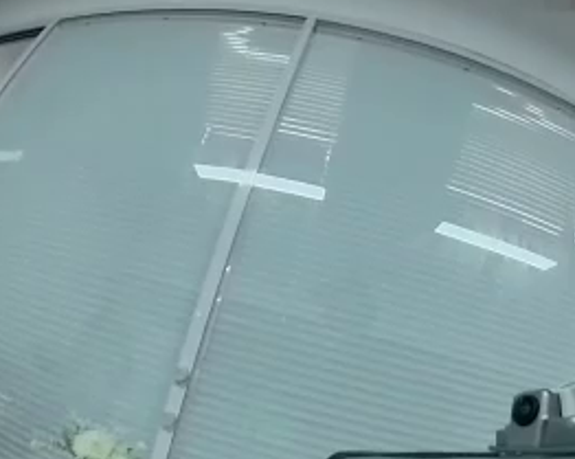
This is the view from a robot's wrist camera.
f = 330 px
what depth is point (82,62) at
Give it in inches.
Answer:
43.6 inches
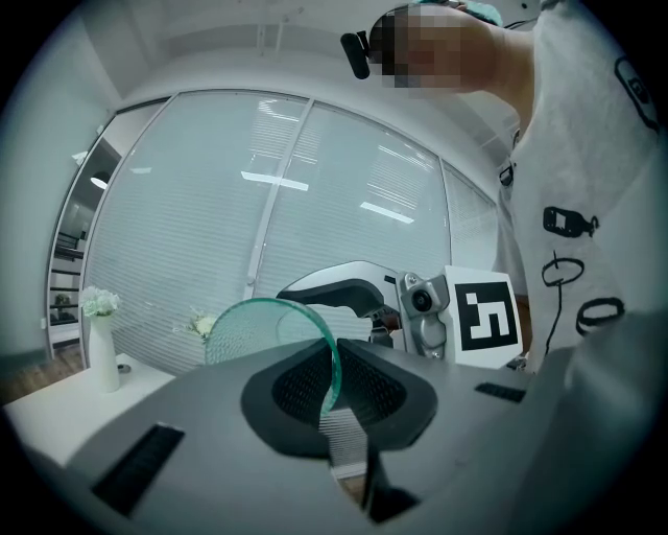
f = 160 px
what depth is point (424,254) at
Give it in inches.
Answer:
32.8 inches
